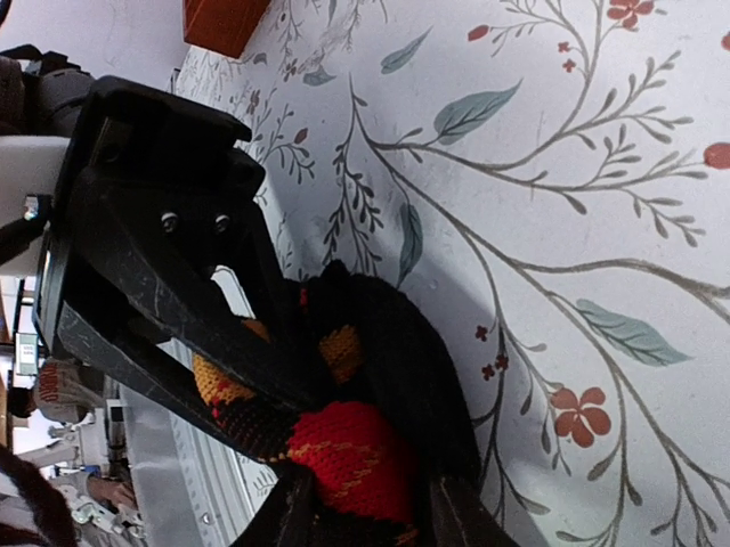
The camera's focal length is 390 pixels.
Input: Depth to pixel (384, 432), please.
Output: about 0.085 meters
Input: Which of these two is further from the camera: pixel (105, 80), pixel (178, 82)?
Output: pixel (178, 82)
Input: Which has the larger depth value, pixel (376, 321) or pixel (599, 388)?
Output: pixel (376, 321)
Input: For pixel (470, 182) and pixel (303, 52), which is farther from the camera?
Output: pixel (303, 52)
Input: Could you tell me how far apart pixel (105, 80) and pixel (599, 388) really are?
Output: about 0.153 meters
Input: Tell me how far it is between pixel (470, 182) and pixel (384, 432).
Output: about 0.071 meters
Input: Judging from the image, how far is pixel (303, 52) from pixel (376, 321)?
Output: about 0.167 meters
